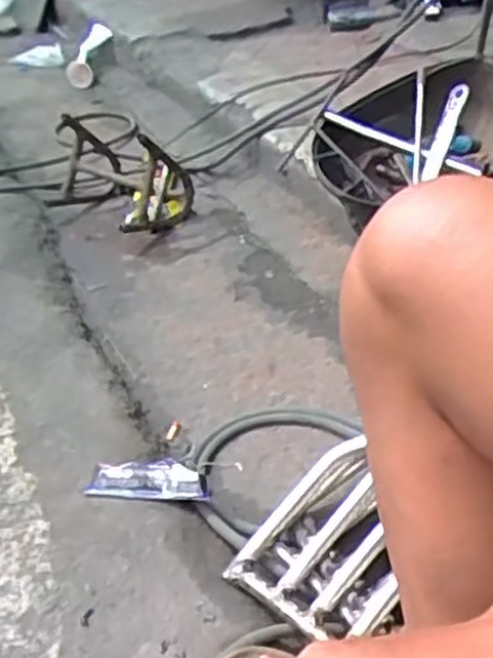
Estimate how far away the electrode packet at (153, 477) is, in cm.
98.9
